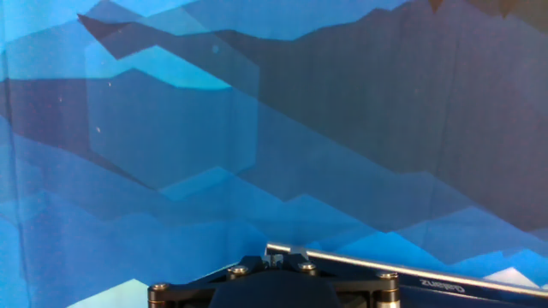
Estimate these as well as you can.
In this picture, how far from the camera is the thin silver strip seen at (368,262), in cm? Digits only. 44.5
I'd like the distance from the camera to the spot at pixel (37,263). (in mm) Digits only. 430
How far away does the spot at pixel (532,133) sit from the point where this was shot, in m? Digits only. 0.412
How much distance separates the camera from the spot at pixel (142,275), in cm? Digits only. 44.0
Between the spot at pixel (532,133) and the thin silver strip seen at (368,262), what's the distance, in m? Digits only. 0.224
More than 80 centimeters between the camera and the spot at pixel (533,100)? No
